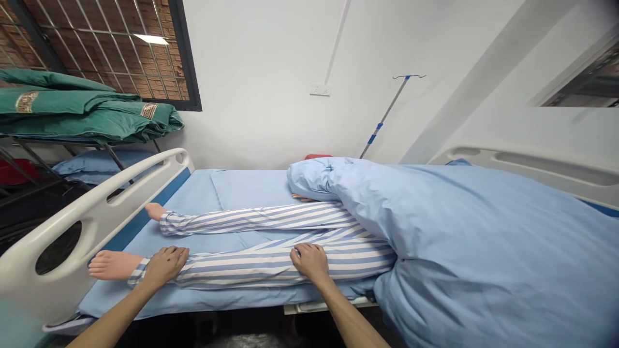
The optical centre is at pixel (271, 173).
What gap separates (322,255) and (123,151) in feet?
5.611

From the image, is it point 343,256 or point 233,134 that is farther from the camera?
point 233,134

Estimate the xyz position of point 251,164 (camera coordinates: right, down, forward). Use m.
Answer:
(-0.186, -0.117, 1.427)

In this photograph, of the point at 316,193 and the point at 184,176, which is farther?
the point at 184,176

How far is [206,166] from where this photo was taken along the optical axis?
155.2cm

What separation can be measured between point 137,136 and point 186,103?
0.536 meters

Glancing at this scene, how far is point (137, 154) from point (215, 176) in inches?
33.17

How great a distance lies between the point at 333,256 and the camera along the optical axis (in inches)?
17.80

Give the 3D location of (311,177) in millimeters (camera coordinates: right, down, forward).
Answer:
(191, 23, 707)

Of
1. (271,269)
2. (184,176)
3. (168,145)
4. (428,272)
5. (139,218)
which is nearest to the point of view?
(428,272)

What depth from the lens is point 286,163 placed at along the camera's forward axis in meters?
1.496

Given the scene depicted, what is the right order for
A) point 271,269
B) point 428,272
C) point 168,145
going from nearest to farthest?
point 428,272
point 271,269
point 168,145

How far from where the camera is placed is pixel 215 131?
1.317m

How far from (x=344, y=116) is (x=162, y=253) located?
1716 millimetres

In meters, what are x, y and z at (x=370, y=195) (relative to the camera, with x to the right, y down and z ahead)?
(0.318, 0.095, 0.482)

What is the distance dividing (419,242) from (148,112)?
1489 mm

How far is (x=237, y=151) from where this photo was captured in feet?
4.525

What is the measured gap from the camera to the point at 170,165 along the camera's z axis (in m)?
0.815

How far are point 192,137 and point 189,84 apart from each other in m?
0.531

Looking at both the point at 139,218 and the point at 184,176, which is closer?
the point at 139,218

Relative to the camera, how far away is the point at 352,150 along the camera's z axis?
1634 millimetres

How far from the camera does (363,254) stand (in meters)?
0.457

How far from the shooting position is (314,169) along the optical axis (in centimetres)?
71.6
